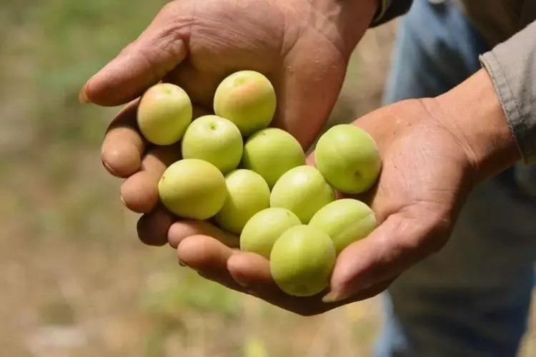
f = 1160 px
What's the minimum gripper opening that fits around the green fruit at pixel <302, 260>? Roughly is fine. 4 cm
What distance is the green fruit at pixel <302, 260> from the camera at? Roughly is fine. The depth is 64 cm.
